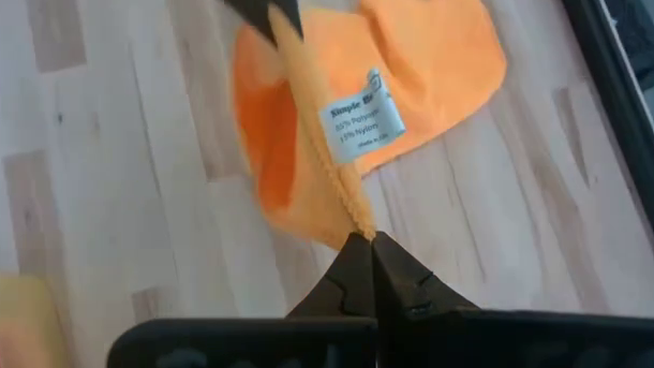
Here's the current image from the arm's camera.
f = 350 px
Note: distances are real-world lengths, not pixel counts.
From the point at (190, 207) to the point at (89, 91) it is 150 mm.
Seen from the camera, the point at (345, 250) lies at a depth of 90 mm.
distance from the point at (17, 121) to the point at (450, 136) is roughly 411 mm
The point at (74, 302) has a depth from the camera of 303 mm.
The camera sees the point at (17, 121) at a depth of 325 mm.
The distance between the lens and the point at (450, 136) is 341 mm.
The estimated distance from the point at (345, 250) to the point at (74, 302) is 323 mm.
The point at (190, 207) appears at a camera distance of 320 mm.
